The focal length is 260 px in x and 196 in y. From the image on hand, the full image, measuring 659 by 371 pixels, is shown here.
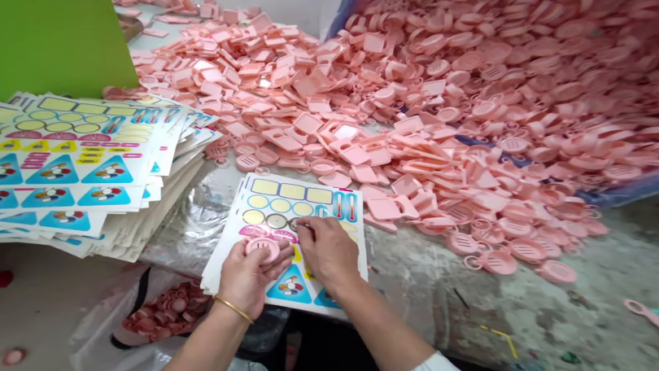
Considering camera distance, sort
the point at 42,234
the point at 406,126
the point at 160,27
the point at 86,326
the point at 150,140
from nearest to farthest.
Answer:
the point at 42,234 → the point at 150,140 → the point at 86,326 → the point at 406,126 → the point at 160,27

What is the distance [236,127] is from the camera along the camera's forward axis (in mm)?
552

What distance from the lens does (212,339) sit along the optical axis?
233mm

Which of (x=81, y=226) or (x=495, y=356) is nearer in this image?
(x=81, y=226)

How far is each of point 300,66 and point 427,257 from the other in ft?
2.160

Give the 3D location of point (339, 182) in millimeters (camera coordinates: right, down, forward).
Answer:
(16, -7, 540)

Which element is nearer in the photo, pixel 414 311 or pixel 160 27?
pixel 414 311

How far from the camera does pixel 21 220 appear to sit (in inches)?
8.77

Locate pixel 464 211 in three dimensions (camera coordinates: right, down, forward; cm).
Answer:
(24.0, 6.5, 56.4)

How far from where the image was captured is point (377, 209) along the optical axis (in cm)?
50.5

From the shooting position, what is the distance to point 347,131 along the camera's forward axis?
23.87 inches

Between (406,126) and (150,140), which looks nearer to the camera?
(150,140)

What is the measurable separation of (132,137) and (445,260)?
57.3 centimetres

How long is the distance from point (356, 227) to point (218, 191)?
251 millimetres

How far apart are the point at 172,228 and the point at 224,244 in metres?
0.091

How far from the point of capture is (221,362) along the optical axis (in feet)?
0.769

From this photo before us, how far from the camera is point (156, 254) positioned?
324 mm

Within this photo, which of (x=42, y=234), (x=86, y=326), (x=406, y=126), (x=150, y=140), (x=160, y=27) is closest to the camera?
(x=42, y=234)

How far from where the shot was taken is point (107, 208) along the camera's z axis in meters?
0.253

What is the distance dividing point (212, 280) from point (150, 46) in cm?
93.4

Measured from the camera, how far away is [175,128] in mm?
384

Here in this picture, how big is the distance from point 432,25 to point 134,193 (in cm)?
84.2

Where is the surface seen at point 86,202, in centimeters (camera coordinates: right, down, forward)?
(-28.7, 2.7, 24.8)
